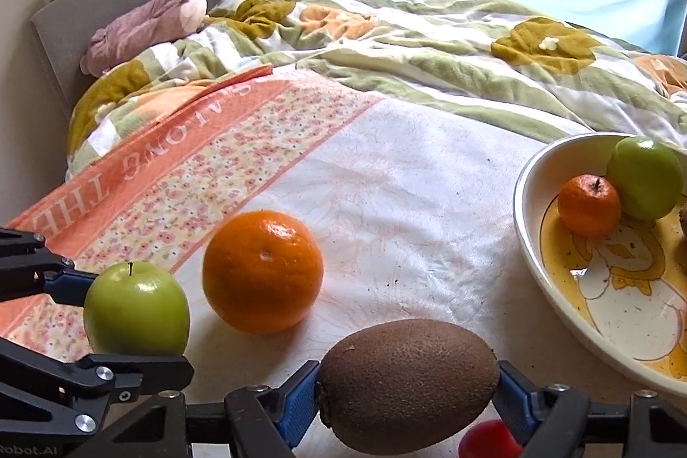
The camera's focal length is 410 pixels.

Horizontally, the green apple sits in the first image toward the left.
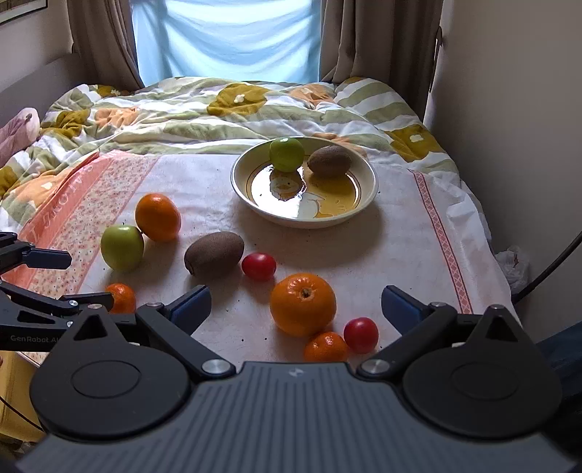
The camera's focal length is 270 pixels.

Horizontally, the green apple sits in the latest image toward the left.
